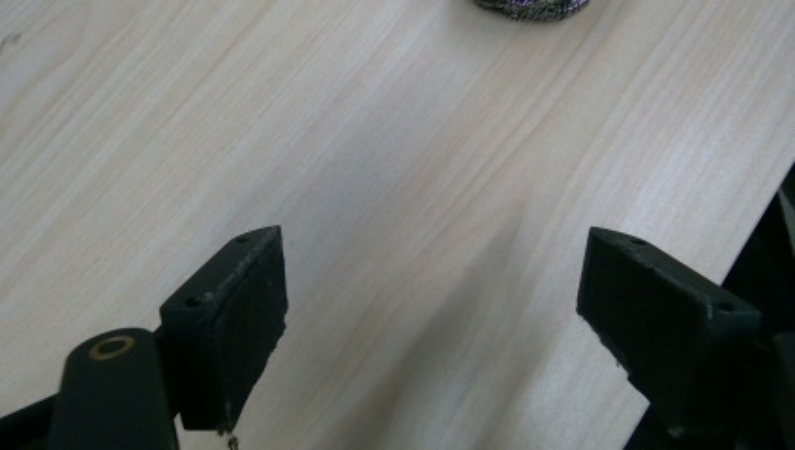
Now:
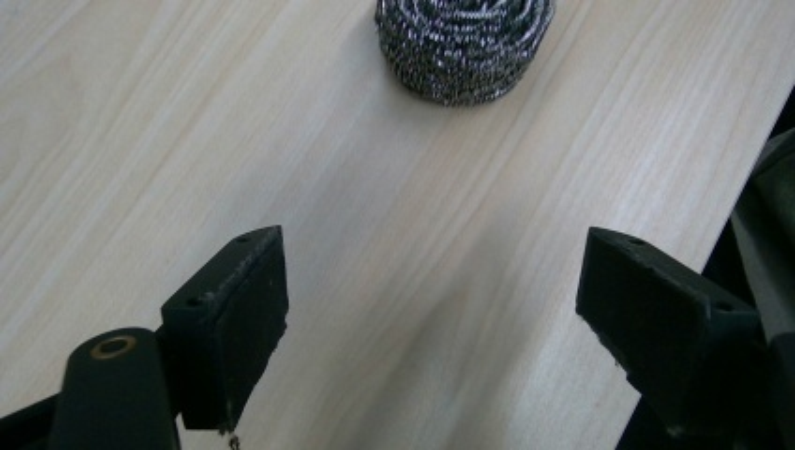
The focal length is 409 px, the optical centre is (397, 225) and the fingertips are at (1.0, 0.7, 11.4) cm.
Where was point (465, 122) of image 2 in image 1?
[532, 40]
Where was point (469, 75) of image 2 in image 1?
out of view
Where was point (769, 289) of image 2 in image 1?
out of view
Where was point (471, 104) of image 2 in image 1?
[541, 18]
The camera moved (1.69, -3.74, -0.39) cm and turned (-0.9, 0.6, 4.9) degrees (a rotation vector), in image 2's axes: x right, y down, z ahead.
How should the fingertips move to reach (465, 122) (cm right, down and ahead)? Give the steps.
Match in image 1: (532, 40)
Lens distortion: small
With the camera's turn undone = (532, 40) rotated by (0.9, -0.6, -4.9) degrees = (512, 22)
Parallax in y = 22 − 122 = -100 px
Pixels from centre = 22 − 225 = -203 px
Depth = (focal length × move down − pixels from centre × move ahead) / parallax = (409 × (-3.74) − (-203) × (-0.39)) / (-100) = (-1529.66 − 79.17) / (-100) = -1608.83 / (-100) = 16.1 cm
Right of the camera = (x − centre x) × depth / focal length = (465 − 397) × 16.1 / 409 = 2.7 cm
Down from the camera = (y − centre y) × depth / focal length = (122 − 225) × 16.1 / 409 = -4.1 cm
From the fingertips = (right, down, depth) − fingertips = (2.7, -4.1, 16.1) − (1.0, 0.7, 11.4) = (1.7, -4.8, 4.7) cm
If I closed now, would that point be between the fingertips? no
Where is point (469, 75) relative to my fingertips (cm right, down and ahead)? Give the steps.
Match in image 1: out of view, so can't triangulate
Depth by eye ≈ 12.8 cm
Right of the camera = (x − centre x) × depth / focal length = (469 − 397) × 12.8 / 409 = 2.3 cm
Down from the camera = (y − centre y) × depth / focal length = (75 − 225) × 12.8 / 409 = -4.7 cm
From the fingertips = (right, down, depth) − fingertips = (2.3, -4.7, 12.8) − (1.0, 0.7, 11.4) = (1.3, -5.4, 1.4) cm
If I closed now, would that point be between the fingertips? no
